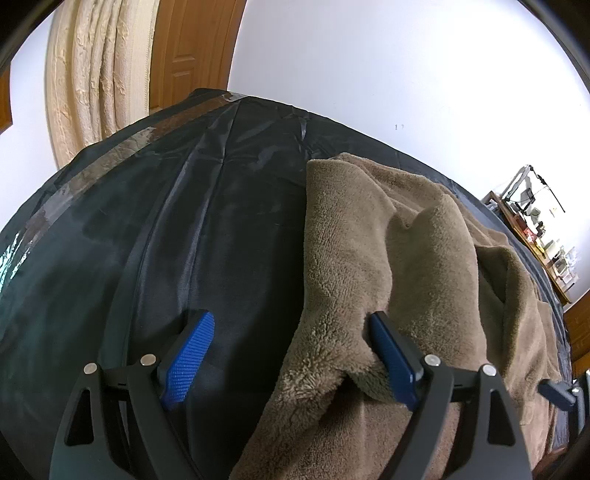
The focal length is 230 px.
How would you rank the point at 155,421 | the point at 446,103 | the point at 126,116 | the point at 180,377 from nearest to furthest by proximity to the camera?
the point at 155,421
the point at 180,377
the point at 126,116
the point at 446,103

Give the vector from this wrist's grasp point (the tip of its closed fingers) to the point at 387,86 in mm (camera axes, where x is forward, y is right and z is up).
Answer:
(856, 588, 1029)

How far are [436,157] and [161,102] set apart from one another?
1.746 m

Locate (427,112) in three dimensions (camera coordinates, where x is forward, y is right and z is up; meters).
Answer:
(1.008, 0.860, 0.871)

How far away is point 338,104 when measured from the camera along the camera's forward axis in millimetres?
1167

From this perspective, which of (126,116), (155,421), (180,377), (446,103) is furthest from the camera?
(446,103)

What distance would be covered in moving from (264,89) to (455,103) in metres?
1.264

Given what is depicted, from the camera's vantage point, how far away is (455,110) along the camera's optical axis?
2.985 ft

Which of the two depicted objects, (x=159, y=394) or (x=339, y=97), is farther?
(x=339, y=97)

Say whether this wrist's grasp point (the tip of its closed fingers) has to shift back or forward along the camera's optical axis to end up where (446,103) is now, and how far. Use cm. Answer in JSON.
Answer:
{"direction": "forward", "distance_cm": 77.9}

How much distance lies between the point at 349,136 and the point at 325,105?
112.9 centimetres

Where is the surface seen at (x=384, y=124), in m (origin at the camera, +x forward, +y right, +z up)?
(1.174, 0.598, 0.808)

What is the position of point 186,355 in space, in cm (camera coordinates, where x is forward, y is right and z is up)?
(7.7, -4.2, -4.2)

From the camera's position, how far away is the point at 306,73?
1.065m

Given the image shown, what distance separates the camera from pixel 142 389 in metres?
0.050

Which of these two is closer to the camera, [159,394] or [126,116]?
[159,394]

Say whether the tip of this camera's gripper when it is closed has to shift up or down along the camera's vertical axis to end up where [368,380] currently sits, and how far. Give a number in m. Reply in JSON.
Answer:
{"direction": "down", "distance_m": 0.023}

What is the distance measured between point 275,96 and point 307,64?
1.031 feet

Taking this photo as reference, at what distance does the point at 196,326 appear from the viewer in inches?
3.69

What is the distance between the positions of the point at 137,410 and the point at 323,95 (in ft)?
5.025

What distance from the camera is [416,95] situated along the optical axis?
958 millimetres

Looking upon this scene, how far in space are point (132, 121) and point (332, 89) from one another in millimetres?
1133

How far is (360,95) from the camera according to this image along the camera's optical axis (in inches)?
42.63

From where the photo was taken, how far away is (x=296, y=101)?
122.4cm

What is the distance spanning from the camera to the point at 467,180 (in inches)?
47.06

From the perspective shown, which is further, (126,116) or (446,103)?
(446,103)

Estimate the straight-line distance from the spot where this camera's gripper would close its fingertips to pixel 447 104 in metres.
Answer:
1.577
